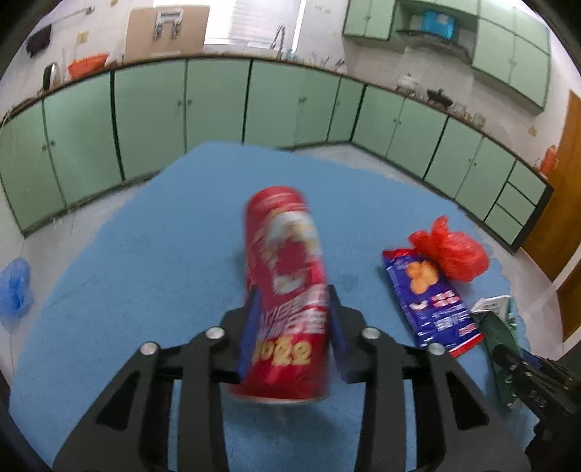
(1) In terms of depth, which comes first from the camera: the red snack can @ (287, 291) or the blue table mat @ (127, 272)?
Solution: That would be the red snack can.
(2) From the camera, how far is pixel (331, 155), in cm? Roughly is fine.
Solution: 192 centimetres.
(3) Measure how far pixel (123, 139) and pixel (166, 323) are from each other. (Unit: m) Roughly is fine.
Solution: It comes to 1.29 metres.
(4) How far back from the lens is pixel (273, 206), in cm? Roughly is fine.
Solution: The depth is 14 centimetres.
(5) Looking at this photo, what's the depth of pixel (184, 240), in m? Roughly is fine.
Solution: About 0.20 metres from the camera.
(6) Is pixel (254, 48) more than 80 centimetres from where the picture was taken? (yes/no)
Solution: yes
